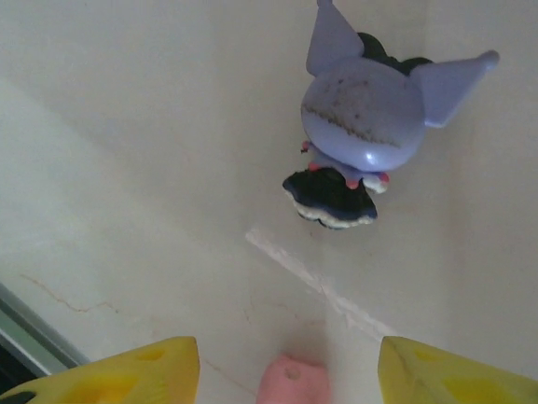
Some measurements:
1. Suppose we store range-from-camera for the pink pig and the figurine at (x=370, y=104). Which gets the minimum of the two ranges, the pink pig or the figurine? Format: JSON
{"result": "the figurine"}
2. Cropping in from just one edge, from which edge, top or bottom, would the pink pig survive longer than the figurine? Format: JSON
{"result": "top"}
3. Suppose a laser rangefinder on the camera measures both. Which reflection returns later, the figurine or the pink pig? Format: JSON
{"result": "the pink pig"}
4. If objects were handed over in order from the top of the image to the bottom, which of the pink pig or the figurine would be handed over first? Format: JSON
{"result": "the figurine"}
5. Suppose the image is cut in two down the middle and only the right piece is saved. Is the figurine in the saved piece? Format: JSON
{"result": "yes"}
